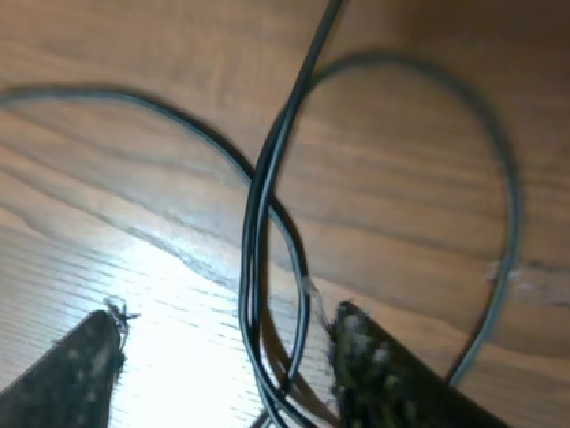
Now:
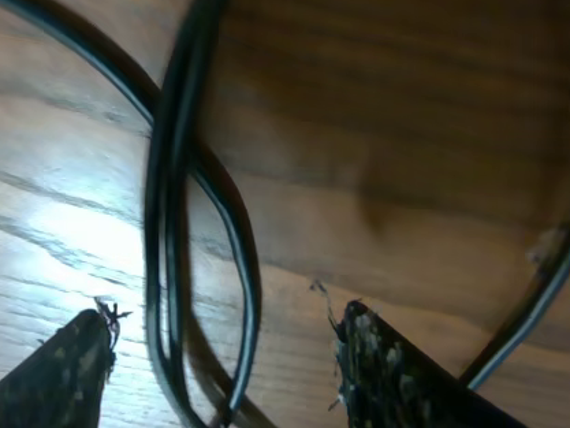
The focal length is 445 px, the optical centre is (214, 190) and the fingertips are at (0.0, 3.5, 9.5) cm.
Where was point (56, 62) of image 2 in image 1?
[201, 153]
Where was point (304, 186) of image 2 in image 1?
[338, 226]
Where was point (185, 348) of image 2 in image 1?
[261, 333]
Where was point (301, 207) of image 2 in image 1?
[337, 239]
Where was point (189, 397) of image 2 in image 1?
[264, 371]
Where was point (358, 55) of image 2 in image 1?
[366, 152]
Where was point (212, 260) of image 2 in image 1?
[281, 271]
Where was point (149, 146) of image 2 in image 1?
[247, 199]
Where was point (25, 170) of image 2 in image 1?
[176, 211]
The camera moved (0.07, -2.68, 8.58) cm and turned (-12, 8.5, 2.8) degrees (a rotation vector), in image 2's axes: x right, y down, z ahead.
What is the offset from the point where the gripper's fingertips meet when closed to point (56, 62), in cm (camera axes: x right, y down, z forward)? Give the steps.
Match in image 1: (201, 153)
Lens distortion: small
With the camera's turn undone = (201, 153) rotated by (12, -8.5, -2.8) degrees = (128, 57)
Parallax in x = 128 − 56 = 72 px
Pixels from centre = 128 − 214 = -86 px
Depth = (focal length × move right − pixels from centre × move ahead) ÷ parallax = (445 × 0.07 − (-86) × 8.58) ÷ 72 = (31.15 − (-737.88)) ÷ 72 = 769.03 ÷ 72 = 10.7 cm
Right of the camera = (x − centre x) × depth ÷ focal length = (56 − 214) × 10.7 ÷ 445 = -3.8 cm
Down from the camera = (y − centre y) × depth ÷ focal length = (62 − 190) × 10.7 ÷ 445 = -3.1 cm
Offset = (right, down, depth) − fingertips = (-3.8, -3.1, 10.7) − (0.0, 3.5, 9.5) = (-3.8, -6.6, 1.2) cm
Between the fingers? no
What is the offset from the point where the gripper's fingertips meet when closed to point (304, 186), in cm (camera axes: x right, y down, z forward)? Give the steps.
Match in image 1: (338, 226)
Lens distortion: small
With the camera's turn undone = (338, 226) rotated by (12, -8.5, -2.8) degrees = (269, 128)
Parallax in y = 128 − 186 = -58 px
Pixels from centre = 128 − 190 = -62 px
Depth = (focal length × move down − pixels from centre × move ahead) ÷ parallax = (445 × (-2.68) − (-62) × 8.58) ÷ (-58) = (-1192.6 − (-531.96)) ÷ (-58) = -660.64 ÷ (-58) = 11.4 cm
Right of the camera = (x − centre x) × depth ÷ focal length = (304 − 214) × 11.4 ÷ 445 = 2.3 cm
Down from the camera = (y − centre y) × depth ÷ focal length = (186 − 190) × 11.4 ÷ 445 = -0.1 cm
Offset = (right, down, depth) − fingertips = (2.3, -0.1, 11.4) − (0.0, 3.5, 9.5) = (2.3, -3.6, 1.9) cm
Between the fingers? no
